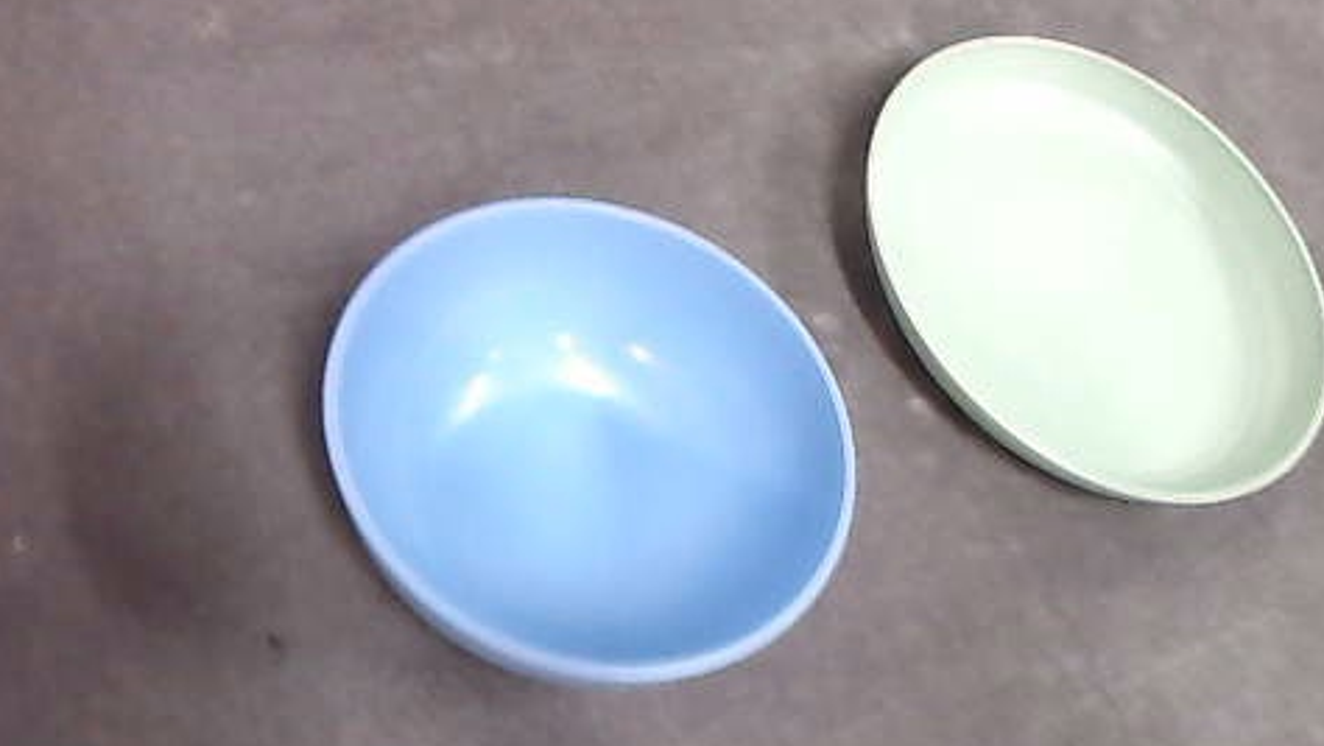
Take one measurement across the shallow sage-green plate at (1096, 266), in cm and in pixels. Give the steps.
Physical span ≈ 20.1 cm
Edge pixels: (900, 80), (1291, 471)
Apparent span = √((1291 − 900)² + (471 − 80)²) = 553 px
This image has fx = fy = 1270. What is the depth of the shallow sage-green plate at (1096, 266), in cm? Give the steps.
Depth = focal length × physical span / apparent span = 1270 × 20.1 / 553 = 46.2 cm
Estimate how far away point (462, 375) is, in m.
0.353
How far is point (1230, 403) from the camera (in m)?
0.492
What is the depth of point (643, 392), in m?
0.378
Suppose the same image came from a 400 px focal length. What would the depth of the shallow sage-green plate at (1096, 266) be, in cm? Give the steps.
Depth = focal length × physical span / apparent span = 400 × 20.1 / 553 = 14.5 cm
